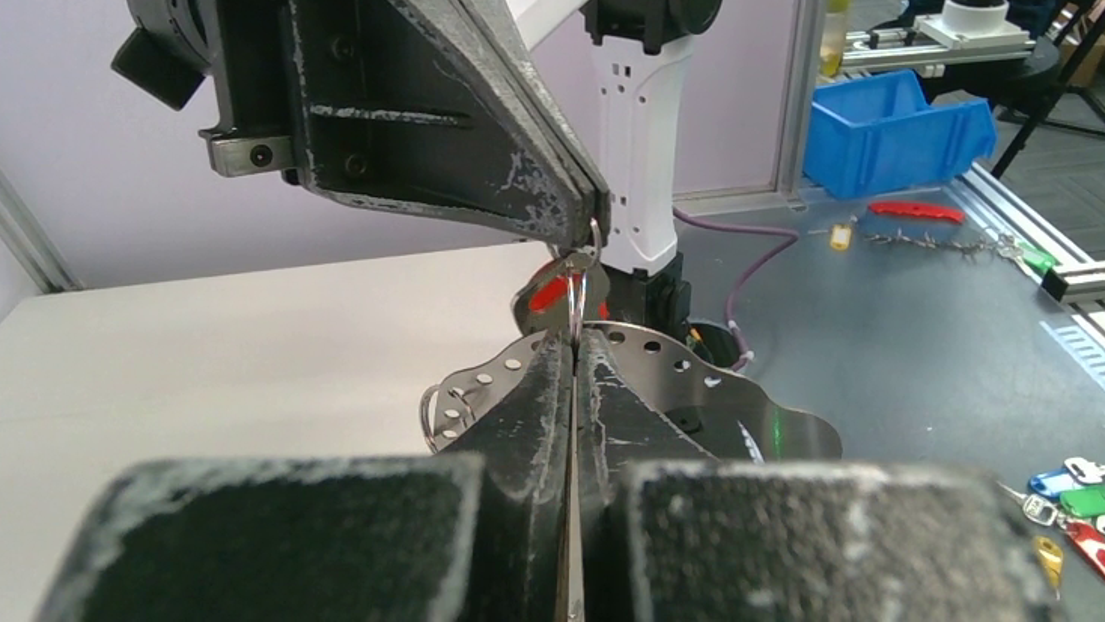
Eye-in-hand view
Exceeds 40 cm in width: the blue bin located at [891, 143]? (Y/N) N
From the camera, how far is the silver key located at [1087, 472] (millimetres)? Looking through the camera, the silver key located at [1087, 472] is about 531 mm away.
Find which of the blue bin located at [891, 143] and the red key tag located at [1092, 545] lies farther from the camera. Depth comparison of the blue bin located at [891, 143] and the red key tag located at [1092, 545]: the farther is the blue bin.
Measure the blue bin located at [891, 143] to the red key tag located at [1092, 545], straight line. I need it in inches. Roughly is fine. In the real scene, the blue bin located at [891, 143] and the red key tag located at [1092, 545] are separated by 20 in, point to point.
